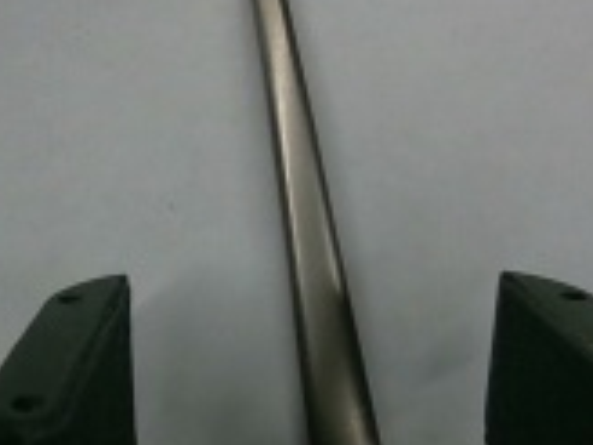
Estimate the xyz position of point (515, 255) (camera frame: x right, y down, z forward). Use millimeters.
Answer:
(33, 5, 123)

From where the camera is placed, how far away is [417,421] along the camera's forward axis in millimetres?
120

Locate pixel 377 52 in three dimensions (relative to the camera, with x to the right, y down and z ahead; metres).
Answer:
(0.012, -0.026, 0.122)

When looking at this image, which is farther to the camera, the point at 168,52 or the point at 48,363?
the point at 168,52

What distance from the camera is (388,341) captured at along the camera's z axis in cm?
12.0

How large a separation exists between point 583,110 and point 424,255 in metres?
0.033

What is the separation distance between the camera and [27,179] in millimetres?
117

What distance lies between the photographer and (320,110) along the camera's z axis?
12.1 cm

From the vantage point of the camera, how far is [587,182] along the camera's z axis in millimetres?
124

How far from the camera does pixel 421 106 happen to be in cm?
12.2

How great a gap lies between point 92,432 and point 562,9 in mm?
94

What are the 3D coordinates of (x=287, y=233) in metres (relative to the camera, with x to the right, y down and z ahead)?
(-0.002, 0.002, 0.119)

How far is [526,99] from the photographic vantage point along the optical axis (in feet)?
0.405

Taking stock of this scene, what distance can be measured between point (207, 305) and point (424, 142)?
0.135ft

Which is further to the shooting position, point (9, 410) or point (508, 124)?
point (508, 124)

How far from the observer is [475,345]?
0.399 feet

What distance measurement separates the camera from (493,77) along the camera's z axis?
0.404ft

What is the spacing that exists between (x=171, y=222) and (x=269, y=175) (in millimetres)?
16

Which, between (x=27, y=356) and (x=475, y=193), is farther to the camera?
(x=475, y=193)

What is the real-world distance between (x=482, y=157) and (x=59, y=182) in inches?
2.53
